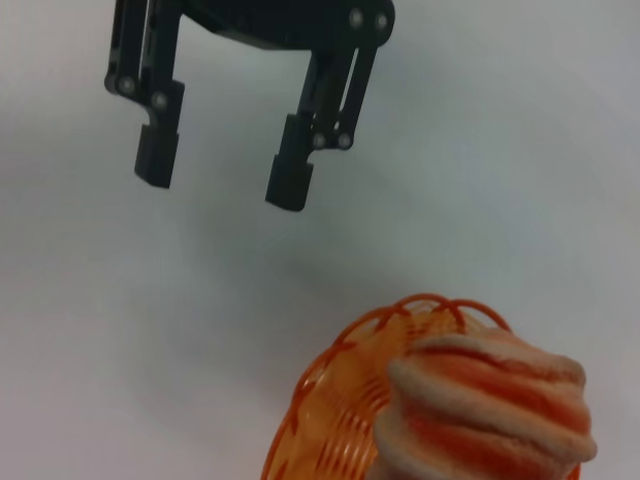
the basket at (328,405) depth estimate - 10.1 in
range to the spot at pixel (382,62) - 14.3 in
farther object (the spot at pixel (74,397) | the spot at pixel (282,242)) - the spot at pixel (282,242)
the spot at pixel (508,198) camera distance - 13.9 in
camera range to the spot at pixel (419,145) - 13.8 in
the basket at (328,405) ↔ the spot at pixel (419,145) distance - 6.3 in
depth at the spot at pixel (605,347) - 13.2 in
the spot at pixel (426,33) z-depth - 14.9 in
